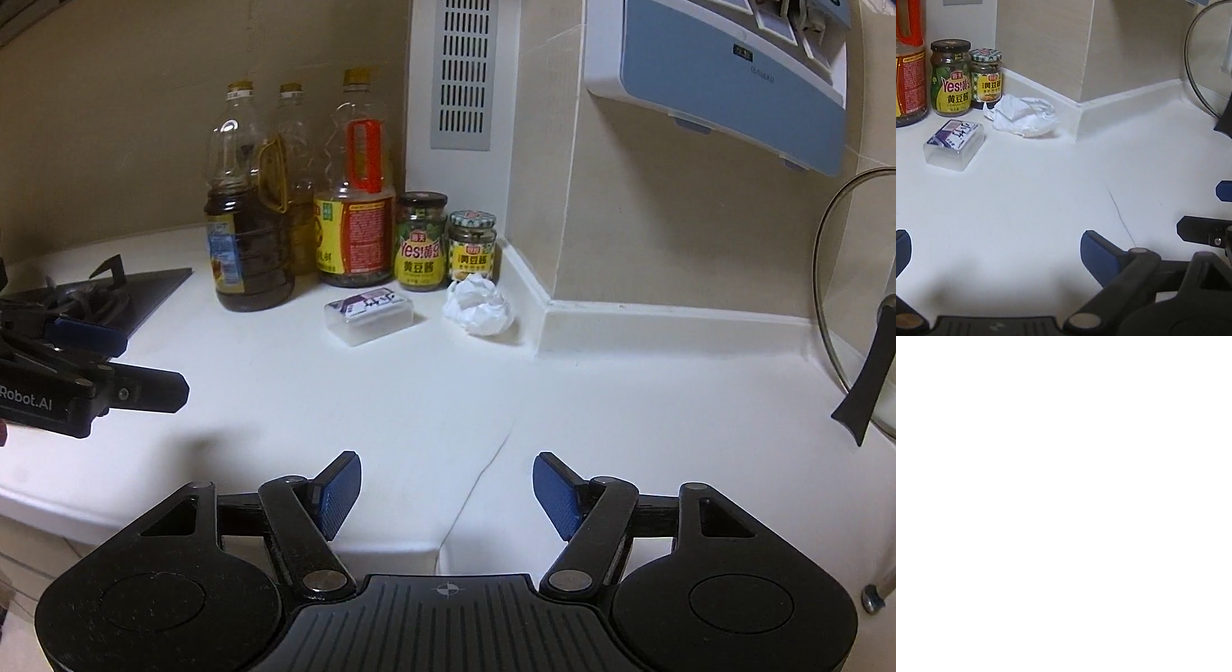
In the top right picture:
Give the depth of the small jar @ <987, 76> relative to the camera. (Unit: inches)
19.3 in
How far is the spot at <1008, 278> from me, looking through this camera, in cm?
25.8 cm
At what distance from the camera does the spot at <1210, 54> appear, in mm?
701 mm
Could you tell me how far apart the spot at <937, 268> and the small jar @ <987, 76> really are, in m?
0.348 m
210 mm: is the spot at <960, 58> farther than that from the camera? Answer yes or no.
yes
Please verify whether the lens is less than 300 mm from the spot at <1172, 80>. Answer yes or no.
no
